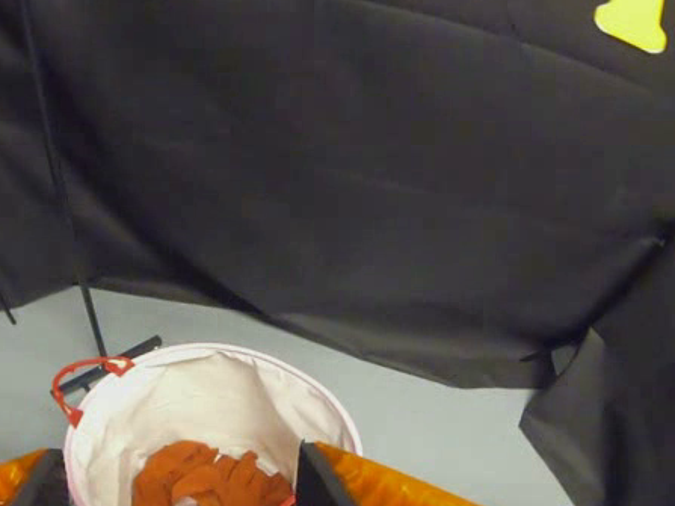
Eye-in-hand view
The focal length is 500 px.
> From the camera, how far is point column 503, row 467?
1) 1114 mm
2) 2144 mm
1) 1114 mm
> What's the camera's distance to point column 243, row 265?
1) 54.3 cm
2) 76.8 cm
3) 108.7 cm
3) 108.7 cm
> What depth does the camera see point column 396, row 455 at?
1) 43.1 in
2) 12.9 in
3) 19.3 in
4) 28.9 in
1) 43.1 in
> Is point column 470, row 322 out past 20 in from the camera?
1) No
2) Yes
2) Yes
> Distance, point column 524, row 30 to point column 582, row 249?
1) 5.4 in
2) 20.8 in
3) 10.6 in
2) 20.8 in
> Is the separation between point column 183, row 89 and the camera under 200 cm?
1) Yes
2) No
1) Yes
